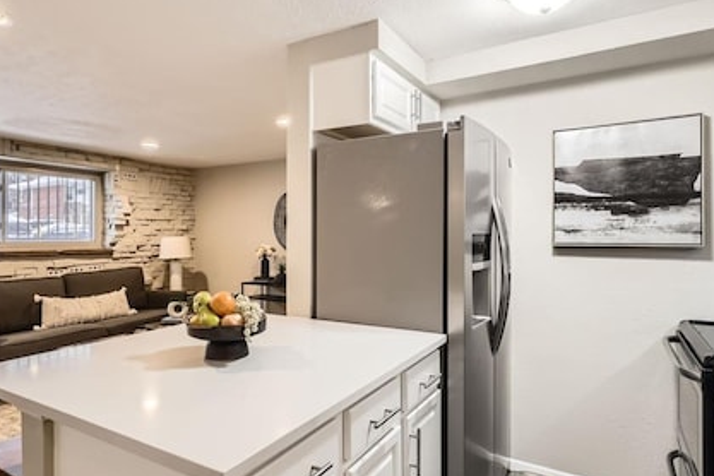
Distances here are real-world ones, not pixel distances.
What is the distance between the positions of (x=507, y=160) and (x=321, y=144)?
95cm

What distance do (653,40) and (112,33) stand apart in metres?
2.43

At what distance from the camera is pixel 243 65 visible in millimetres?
2634

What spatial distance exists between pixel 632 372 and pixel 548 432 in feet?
1.78

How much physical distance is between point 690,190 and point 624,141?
0.37 m

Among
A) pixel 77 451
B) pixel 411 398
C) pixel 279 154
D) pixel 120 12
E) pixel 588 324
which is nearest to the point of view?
pixel 77 451

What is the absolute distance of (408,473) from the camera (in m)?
1.61

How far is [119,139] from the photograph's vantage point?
4468 mm

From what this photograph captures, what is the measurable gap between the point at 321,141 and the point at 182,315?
1156mm

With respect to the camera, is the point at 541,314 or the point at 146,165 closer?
the point at 541,314

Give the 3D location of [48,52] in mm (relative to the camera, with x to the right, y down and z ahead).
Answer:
(-1605, -963, 2332)

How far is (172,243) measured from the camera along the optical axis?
5.76 m

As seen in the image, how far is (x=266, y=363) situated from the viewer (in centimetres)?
150

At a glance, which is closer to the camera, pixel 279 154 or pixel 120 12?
pixel 120 12

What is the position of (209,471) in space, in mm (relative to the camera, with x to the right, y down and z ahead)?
(-273, 430, 834)

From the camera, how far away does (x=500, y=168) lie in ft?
7.50

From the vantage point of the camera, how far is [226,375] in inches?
54.3

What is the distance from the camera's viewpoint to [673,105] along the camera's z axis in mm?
2327

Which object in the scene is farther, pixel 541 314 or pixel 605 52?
pixel 541 314

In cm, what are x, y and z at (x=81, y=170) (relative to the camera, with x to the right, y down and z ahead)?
(-322, -78, 523)

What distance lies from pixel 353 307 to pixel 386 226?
0.41 m

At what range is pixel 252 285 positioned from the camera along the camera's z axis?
18.5 ft

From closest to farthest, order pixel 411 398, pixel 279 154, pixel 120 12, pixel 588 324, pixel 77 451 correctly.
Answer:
pixel 77 451
pixel 411 398
pixel 120 12
pixel 588 324
pixel 279 154
